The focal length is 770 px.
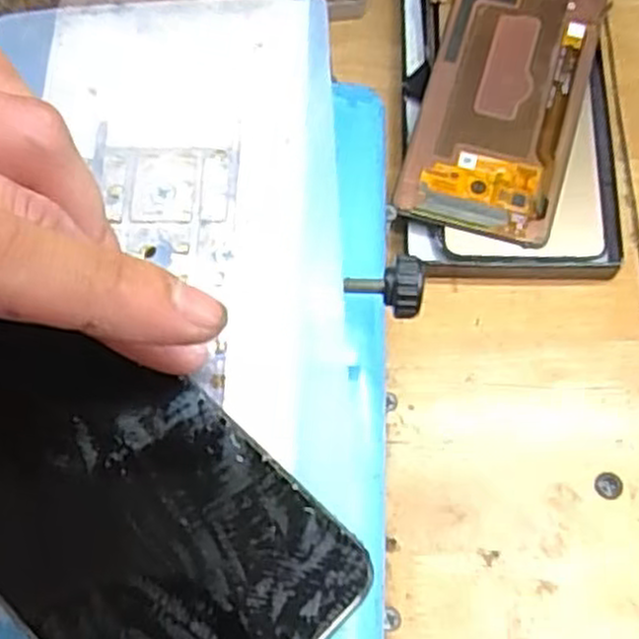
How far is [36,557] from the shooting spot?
7.02 inches

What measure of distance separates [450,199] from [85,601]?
248 millimetres

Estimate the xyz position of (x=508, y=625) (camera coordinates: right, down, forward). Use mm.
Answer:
(75, 122, 299)

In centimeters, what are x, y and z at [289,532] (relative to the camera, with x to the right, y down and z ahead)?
(-0.7, 5.1, 18.1)

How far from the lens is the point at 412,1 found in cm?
42.1

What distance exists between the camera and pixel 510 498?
12.55 inches

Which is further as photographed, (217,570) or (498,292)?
(498,292)

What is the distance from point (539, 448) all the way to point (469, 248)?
9.4 cm

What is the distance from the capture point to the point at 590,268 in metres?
0.348

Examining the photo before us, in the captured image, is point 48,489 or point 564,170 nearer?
point 48,489

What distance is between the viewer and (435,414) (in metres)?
0.337

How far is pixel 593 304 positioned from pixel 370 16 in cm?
19.3

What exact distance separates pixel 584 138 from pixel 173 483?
0.276 meters

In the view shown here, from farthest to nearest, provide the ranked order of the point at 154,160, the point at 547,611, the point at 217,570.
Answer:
the point at 547,611 > the point at 154,160 > the point at 217,570

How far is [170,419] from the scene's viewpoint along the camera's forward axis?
19.3 cm

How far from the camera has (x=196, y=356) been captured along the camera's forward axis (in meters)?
0.195

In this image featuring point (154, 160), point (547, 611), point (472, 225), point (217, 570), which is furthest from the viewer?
point (472, 225)

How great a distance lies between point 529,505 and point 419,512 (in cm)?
4.5

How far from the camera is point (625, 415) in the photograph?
33.0 cm

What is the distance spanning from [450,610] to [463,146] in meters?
0.206

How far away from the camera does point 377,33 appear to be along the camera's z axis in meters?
0.418

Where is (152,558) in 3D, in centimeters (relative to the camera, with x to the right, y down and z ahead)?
(-4.0, 5.7, 17.8)

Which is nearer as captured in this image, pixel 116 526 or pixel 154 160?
pixel 116 526
